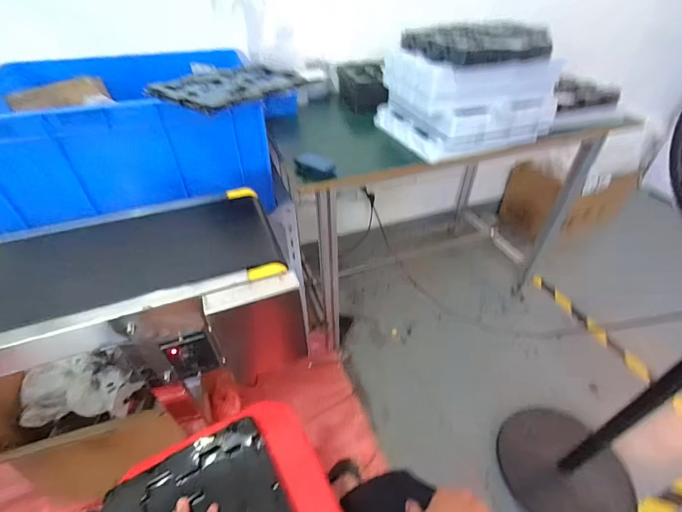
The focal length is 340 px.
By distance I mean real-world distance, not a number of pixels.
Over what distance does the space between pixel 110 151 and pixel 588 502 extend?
1.37 m

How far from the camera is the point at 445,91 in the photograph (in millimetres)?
705

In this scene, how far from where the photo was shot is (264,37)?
1.01m

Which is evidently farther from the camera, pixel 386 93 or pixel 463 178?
pixel 463 178

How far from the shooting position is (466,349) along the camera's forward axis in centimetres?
129.4

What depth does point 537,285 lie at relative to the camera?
1416 millimetres

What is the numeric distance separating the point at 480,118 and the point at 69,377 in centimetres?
110.8

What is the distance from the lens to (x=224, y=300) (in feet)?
1.41

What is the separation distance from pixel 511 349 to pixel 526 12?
5.443 ft

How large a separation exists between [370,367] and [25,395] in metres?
0.93

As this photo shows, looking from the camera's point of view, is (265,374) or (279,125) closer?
(279,125)

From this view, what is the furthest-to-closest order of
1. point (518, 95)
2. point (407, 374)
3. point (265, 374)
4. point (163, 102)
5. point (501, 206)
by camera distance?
point (501, 206), point (407, 374), point (265, 374), point (518, 95), point (163, 102)

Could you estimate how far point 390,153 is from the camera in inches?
40.22

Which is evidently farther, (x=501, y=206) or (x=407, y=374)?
(x=501, y=206)

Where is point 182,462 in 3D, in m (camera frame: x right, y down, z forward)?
(-0.237, 0.307, 0.507)

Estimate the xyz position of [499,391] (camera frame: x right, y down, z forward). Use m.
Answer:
(0.535, 0.457, 1.146)

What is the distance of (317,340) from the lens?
3.899 ft

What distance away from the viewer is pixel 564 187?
3.510ft

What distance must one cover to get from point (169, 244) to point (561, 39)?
6.179 ft

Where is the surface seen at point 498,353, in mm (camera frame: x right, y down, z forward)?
(581, 358, 1255)

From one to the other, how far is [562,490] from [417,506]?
0.69 metres

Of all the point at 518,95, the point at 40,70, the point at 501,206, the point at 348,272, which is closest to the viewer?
the point at 518,95

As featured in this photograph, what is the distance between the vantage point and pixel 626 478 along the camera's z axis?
88.6 centimetres
